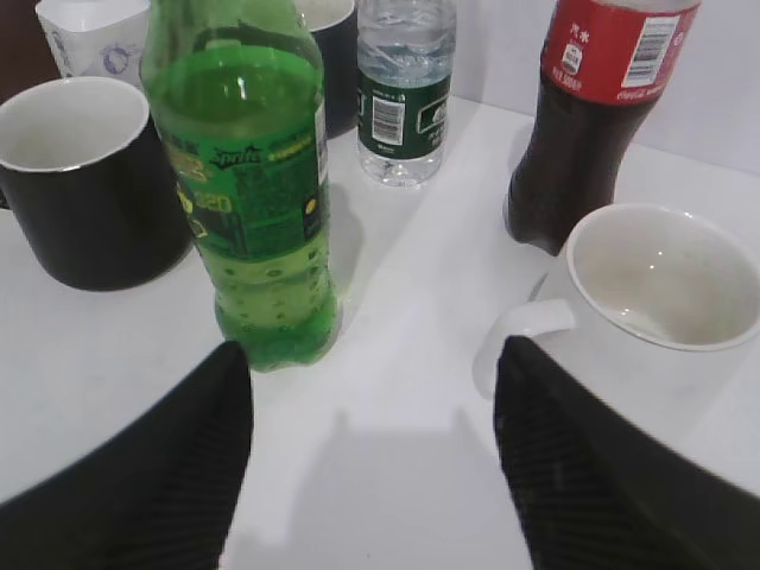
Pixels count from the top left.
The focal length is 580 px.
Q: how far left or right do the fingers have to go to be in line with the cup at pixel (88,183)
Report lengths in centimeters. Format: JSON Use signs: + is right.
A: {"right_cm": -13.1}
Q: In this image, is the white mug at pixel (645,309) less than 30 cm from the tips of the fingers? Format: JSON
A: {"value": true}
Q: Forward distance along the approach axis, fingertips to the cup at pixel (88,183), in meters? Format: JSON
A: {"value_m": 0.168}
